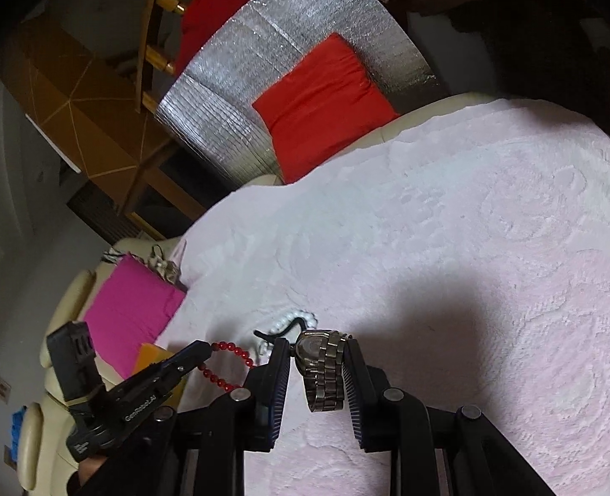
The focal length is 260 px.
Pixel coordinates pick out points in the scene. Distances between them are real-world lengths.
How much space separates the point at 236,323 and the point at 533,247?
379 millimetres

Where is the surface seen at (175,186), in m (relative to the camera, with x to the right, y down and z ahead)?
(-0.567, -0.284, 1.019)

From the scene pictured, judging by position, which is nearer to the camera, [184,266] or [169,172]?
[184,266]

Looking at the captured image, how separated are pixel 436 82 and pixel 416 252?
2.598 ft

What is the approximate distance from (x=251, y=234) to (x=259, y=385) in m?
0.534

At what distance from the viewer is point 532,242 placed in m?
0.144

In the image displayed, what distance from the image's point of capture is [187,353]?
0.700 feet

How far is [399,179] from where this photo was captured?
0.320 meters

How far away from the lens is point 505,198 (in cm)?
18.5

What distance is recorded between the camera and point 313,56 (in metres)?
0.670

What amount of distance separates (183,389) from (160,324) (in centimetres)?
41.1

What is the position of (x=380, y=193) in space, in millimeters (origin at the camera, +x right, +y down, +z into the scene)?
(100, -74, 330)

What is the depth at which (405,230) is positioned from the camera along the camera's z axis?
0.833ft

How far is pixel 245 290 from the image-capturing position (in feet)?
1.379

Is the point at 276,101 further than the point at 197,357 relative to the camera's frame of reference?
Yes

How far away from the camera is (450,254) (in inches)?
7.80

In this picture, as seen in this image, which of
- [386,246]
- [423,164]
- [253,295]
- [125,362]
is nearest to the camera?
[386,246]

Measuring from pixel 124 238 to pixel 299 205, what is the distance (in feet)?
3.870

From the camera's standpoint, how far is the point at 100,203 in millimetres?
3698

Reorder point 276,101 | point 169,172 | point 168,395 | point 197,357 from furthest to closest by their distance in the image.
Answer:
1. point 169,172
2. point 276,101
3. point 197,357
4. point 168,395

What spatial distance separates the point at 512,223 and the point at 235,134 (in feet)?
3.472

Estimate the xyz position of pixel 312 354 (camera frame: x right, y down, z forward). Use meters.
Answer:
(0.003, 0.048, 0.109)

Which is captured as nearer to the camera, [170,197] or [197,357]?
[197,357]
